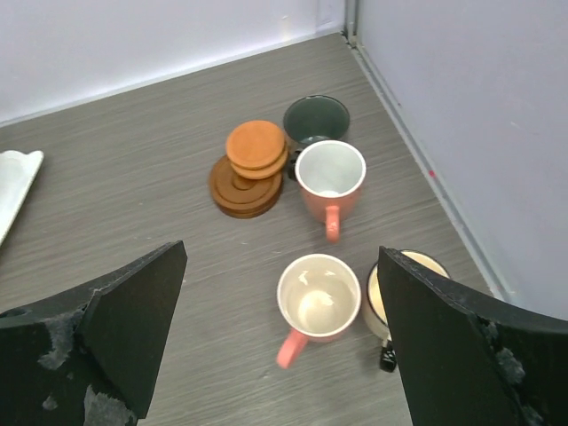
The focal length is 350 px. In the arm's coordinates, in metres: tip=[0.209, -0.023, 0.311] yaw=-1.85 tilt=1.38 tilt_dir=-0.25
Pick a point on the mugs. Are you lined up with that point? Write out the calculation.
Mugs: at (330, 174)
Spot straight below the gripper: (309, 335)
Error right in the image ≈ 0.031 m
Error up in the image ≈ 0.205 m
Image right, in the arm's axes = (cos(yaw), sin(yaw)) = (cos(-1.85), sin(-1.85)) = (-0.276, -0.961)
Image up, in the arm's axes = (-sin(yaw), cos(yaw)) = (0.961, -0.276)
Move = error right × image right + error up × image up = 0.031 × (-0.276, -0.961) + 0.205 × (0.961, -0.276) = (0.188, -0.086) m
Goal = tip + move = (0.209, -0.023) + (0.188, -0.086) = (0.397, -0.109) m
Distance to move = √(0.188² + (-0.086)²) = 0.207 m
Lined up (within 0.02 m)? 0.207 ≥ 0.02, so no
